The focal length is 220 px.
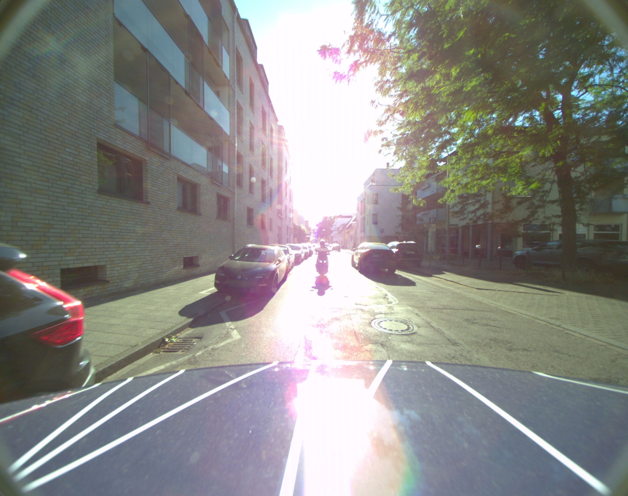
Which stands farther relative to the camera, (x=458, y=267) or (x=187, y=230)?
(x=458, y=267)

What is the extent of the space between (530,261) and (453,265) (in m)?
4.14

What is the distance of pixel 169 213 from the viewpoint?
293 inches

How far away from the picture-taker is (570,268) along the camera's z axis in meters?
8.81

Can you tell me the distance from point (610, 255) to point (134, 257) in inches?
666

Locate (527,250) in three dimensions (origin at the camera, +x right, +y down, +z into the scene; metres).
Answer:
(18.78, -0.02, 19.53)

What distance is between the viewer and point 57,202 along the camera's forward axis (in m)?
4.42

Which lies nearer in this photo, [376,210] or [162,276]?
[162,276]

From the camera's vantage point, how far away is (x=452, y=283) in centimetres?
985

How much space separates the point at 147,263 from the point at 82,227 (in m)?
1.96

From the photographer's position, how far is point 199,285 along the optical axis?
791 centimetres

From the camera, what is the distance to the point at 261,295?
6.11 m

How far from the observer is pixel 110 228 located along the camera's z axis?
548 cm

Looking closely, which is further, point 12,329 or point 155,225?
point 155,225

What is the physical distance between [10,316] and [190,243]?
7848 millimetres

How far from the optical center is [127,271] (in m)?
6.09

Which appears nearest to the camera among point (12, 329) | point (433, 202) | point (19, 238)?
point (12, 329)

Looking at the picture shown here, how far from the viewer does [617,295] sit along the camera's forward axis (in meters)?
7.44

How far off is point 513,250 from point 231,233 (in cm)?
2112

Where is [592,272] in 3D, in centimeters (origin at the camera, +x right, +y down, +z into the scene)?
(1131, 89, 898)

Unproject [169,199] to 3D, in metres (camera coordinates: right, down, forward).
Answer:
(-4.93, -1.72, 7.44)

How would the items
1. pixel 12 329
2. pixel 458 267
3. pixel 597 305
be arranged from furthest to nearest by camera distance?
pixel 458 267 > pixel 597 305 > pixel 12 329

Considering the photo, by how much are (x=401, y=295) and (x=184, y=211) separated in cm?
866
